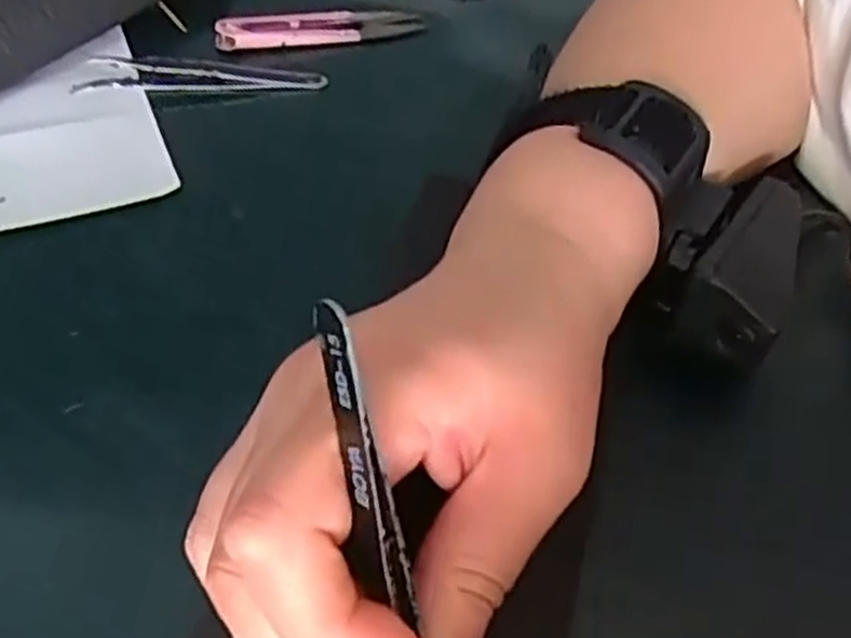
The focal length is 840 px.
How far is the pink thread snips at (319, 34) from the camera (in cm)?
41.8
